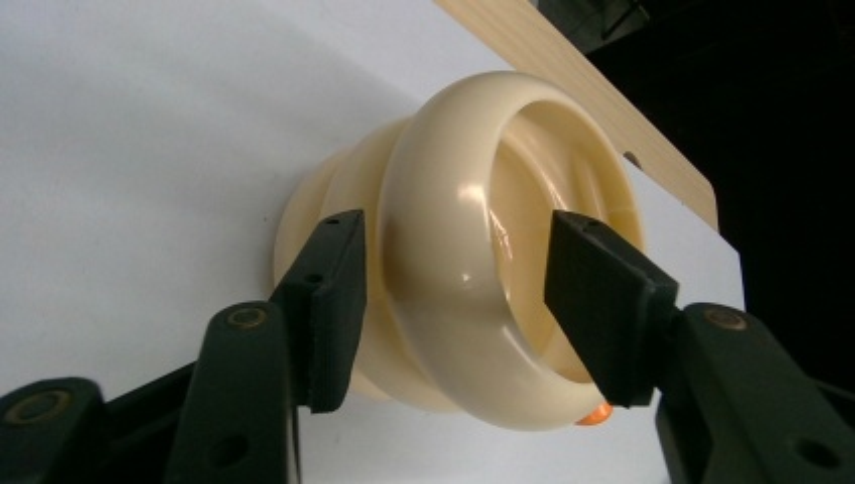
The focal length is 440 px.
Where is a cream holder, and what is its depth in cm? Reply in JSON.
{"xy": [458, 176], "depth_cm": 9.8}
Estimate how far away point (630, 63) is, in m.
1.261
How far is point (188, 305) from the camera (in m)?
0.146
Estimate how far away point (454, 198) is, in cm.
9.3
